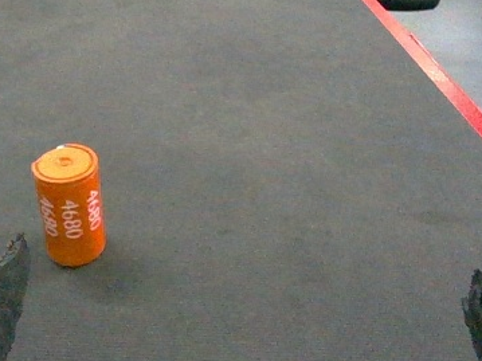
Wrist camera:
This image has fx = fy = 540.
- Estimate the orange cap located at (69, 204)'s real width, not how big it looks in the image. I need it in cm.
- approximately 4.2 centimetres
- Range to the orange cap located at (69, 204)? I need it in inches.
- approximately 14.4 inches
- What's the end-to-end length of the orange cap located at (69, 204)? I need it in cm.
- approximately 8.9 centimetres
